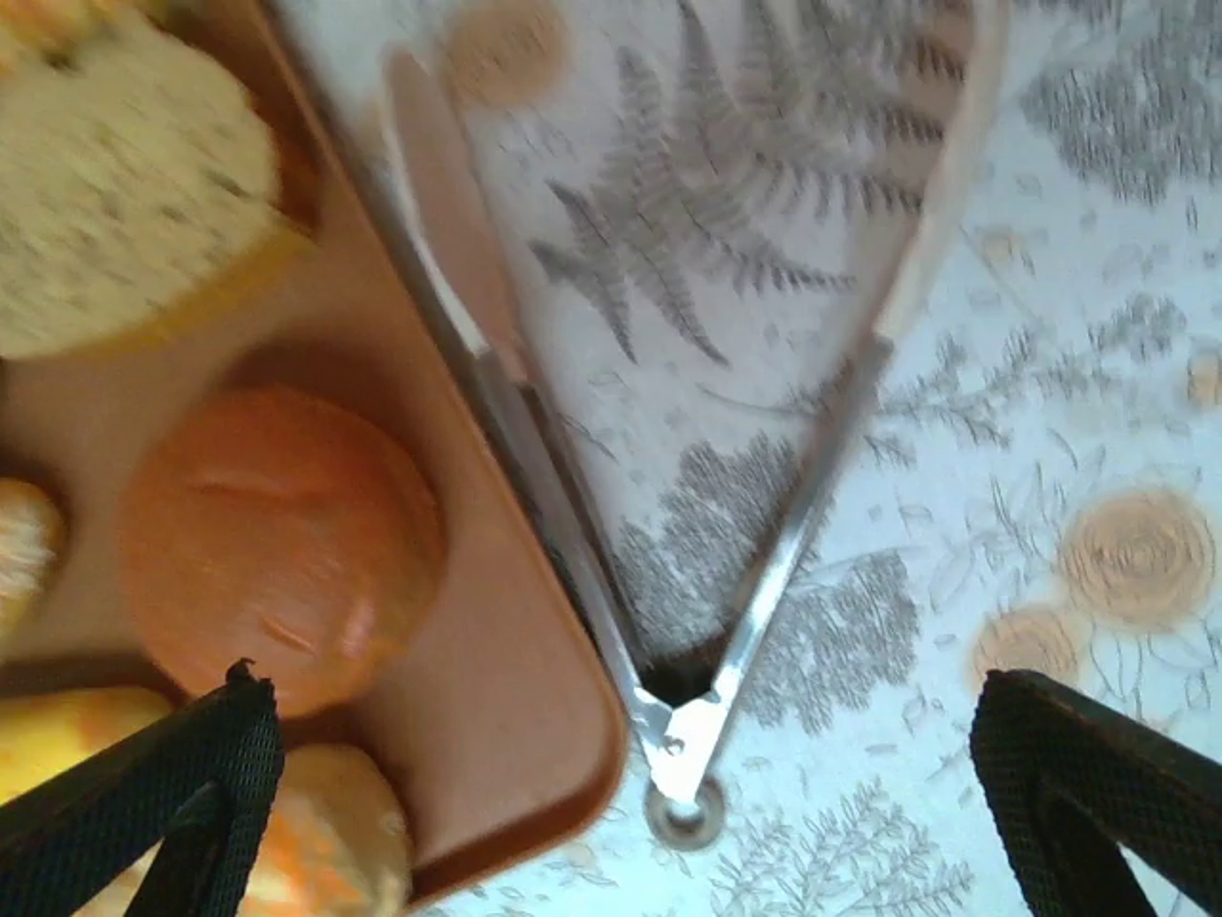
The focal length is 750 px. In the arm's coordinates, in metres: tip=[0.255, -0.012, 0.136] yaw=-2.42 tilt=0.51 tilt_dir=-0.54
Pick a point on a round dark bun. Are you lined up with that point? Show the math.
Round dark bun: at (277, 545)
Spot straight below the gripper: (700, 577)
Gap right in the image: about -0.105 m
Gap up in the image: about 0.015 m
Image right, in the arm's axes = (cos(yaw), sin(yaw)) = (cos(-2.42), sin(-2.42)) = (-0.751, -0.661)
Image up, in the arm's axes = (-sin(yaw), cos(yaw)) = (0.661, -0.751)
Move = gap right * image right + gap up * image up = -0.105 * (-0.751, -0.661) + 0.015 * (0.661, -0.751) = (0.089, 0.058) m
Goal = tip + move = (0.255, -0.012) + (0.089, 0.058) = (0.344, 0.046) m
Length of the move = sqrt(0.089^2 + 0.058^2) = 0.106 m
Lined up (within 0.02 m)? 0.106 >= 0.02, so no
